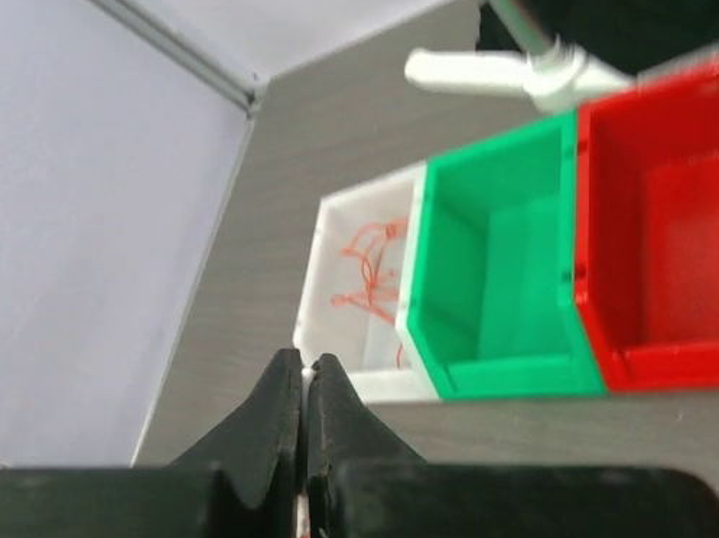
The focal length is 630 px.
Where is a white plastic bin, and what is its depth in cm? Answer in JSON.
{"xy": [360, 267], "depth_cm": 58.5}
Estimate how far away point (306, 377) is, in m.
0.126
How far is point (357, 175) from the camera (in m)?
0.687
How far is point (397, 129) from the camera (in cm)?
66.8
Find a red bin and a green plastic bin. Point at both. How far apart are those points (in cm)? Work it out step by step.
Red bin: pixel (716, 267), depth ≈ 38.0 cm
Green plastic bin: pixel (495, 326), depth ≈ 47.9 cm
Gap in the image plane ≈ 11.6 cm
Depth gap = 47.9 - 38.0 = 9.9 cm
Distance = sqrt(gap in the image plane^2 + depth gap^2) = sqrt(11.6^2 + 9.9^2) = 15.3 cm
